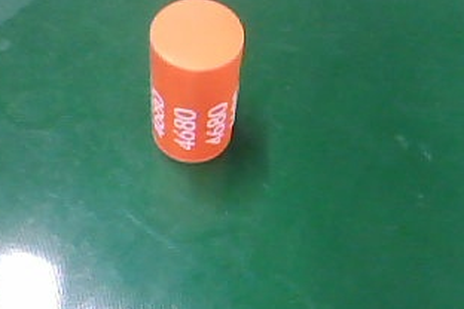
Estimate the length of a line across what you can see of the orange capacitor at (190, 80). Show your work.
Real span ≈ 4.3 cm
Edge pixels: (150, 80), (240, 80)
Span in pixels = 240 - 150 = 90 px
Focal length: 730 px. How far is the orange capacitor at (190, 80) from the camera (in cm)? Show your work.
Distance from the camera = focal length * real span / span in pixels = 730 * 4.3 / 90 = 34.9 cm
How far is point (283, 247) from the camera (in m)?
0.384
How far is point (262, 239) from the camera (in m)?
0.386
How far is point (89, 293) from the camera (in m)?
0.365
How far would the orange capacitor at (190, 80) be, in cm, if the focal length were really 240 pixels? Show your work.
Distance from the camera = focal length * real span / span in pixels = 240 * 4.3 / 90 = 11.5 cm
